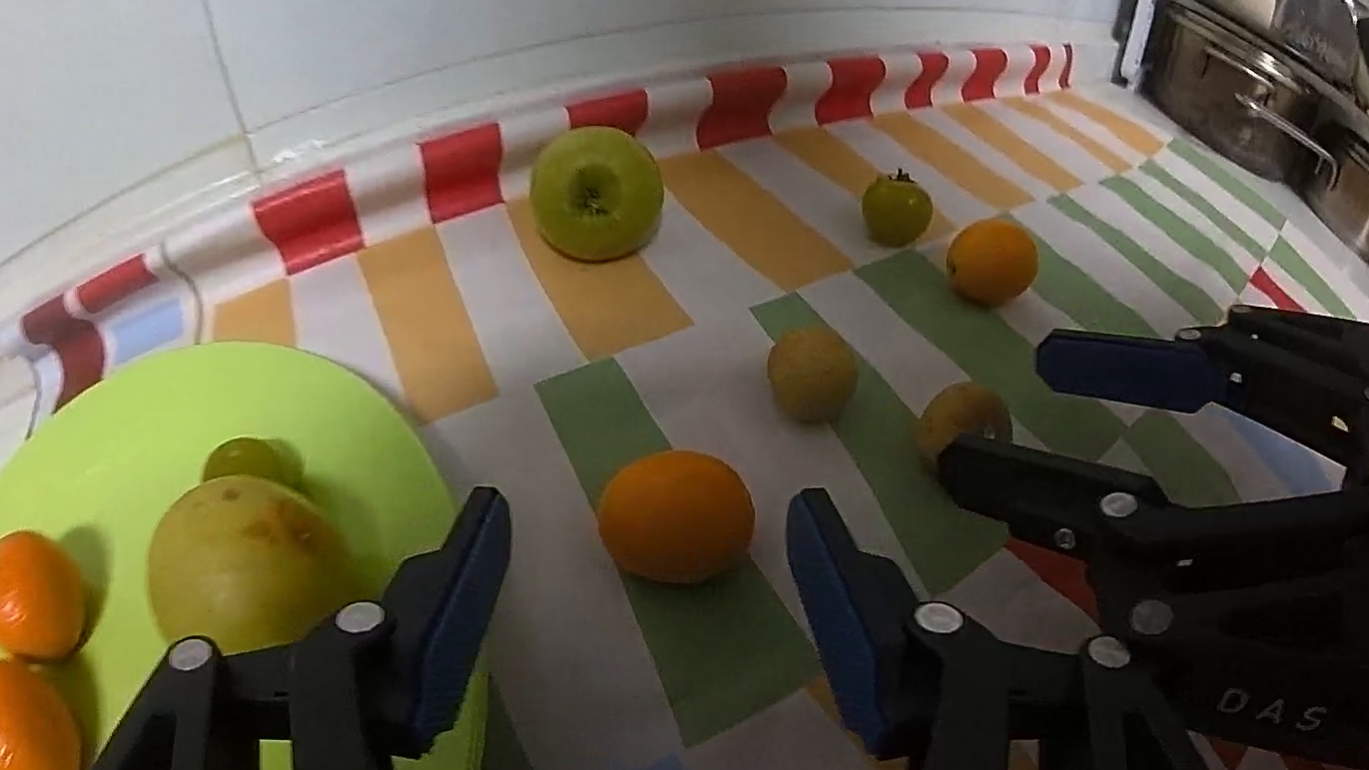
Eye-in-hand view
Input: Grasp planning: width of the large orange located at (674,514)?
A: 2.3 cm
B: 1.5 cm
C: 3.5 cm
Output: C
Input: How far does the large orange located at (674,514) lie from the point of view of this shot?
A: 21.1 cm
B: 56.9 cm
C: 34.6 cm
D: 12.8 cm
Output: D
